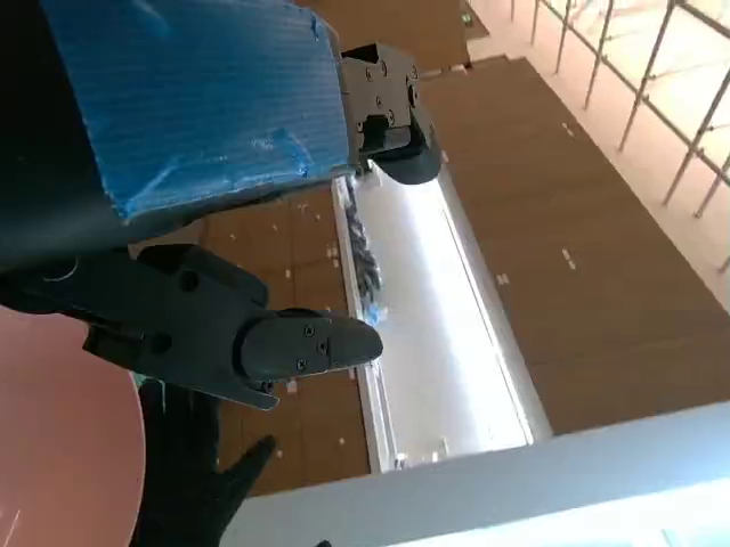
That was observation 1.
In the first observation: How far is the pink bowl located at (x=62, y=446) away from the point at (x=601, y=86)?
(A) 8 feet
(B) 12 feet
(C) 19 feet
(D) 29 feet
(B) 12 feet

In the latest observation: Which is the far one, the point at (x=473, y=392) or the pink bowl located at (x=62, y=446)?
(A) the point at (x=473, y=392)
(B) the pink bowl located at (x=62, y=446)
(A) the point at (x=473, y=392)

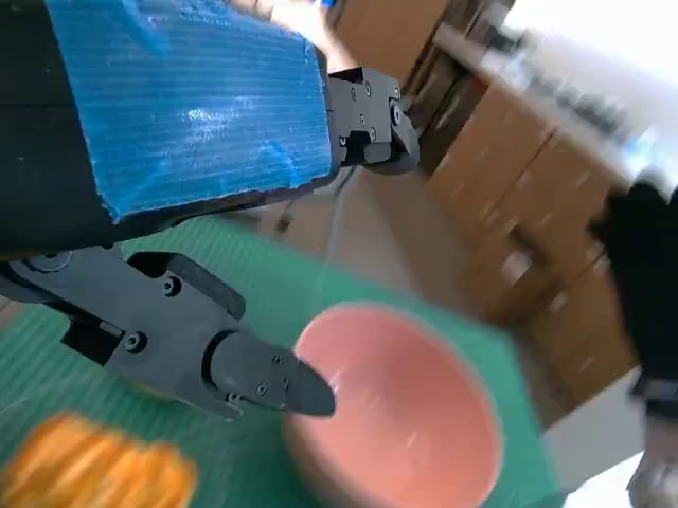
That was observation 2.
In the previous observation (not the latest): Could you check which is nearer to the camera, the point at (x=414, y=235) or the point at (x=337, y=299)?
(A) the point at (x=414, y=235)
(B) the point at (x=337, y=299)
(B) the point at (x=337, y=299)

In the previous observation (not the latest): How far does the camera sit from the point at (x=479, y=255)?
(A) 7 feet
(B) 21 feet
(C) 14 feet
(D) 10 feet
(A) 7 feet

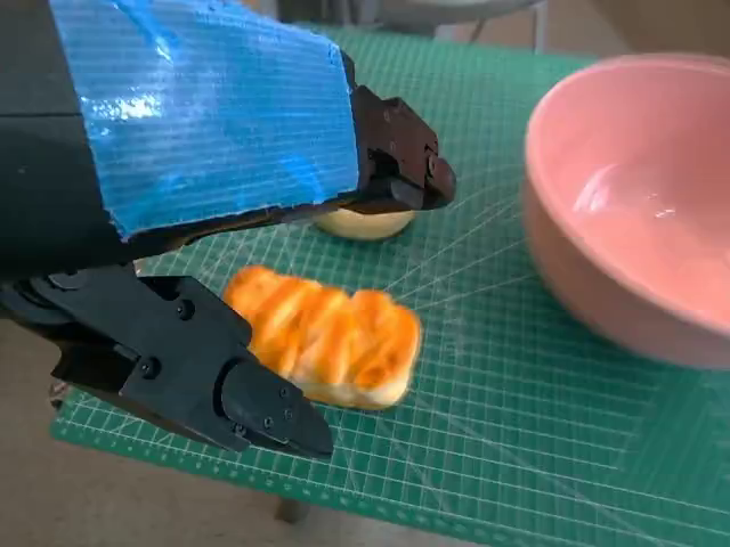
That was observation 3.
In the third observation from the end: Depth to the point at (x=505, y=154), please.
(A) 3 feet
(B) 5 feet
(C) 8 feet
(C) 8 feet

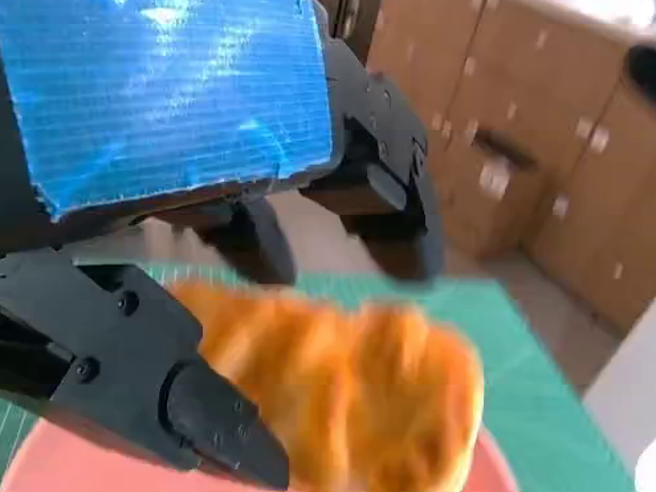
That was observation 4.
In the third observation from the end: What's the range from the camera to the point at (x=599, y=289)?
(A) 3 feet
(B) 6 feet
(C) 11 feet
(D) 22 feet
(B) 6 feet

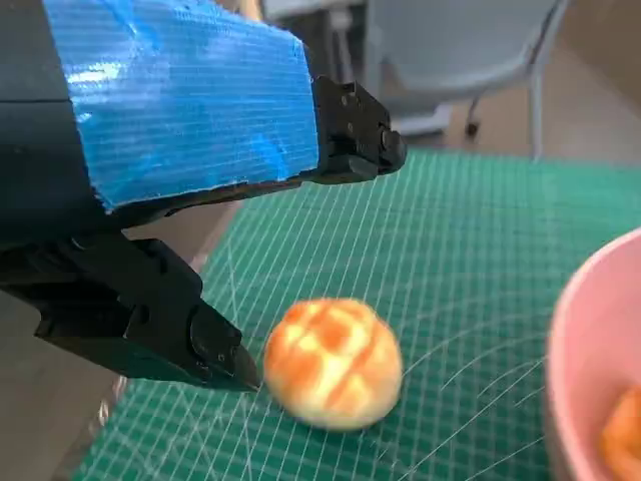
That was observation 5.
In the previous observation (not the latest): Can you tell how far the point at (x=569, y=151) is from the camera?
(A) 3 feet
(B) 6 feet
(B) 6 feet

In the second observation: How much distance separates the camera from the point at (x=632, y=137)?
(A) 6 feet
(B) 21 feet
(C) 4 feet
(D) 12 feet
(A) 6 feet

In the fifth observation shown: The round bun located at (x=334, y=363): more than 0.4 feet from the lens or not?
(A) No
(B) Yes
(B) Yes

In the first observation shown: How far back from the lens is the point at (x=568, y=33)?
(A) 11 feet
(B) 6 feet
(A) 11 feet

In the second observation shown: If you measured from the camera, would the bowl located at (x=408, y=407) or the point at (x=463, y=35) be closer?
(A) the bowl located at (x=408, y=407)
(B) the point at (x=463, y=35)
(A) the bowl located at (x=408, y=407)

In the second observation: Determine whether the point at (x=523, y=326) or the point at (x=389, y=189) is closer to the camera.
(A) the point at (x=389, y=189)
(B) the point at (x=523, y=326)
(B) the point at (x=523, y=326)

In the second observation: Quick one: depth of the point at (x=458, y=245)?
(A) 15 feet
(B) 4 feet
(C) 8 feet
(C) 8 feet

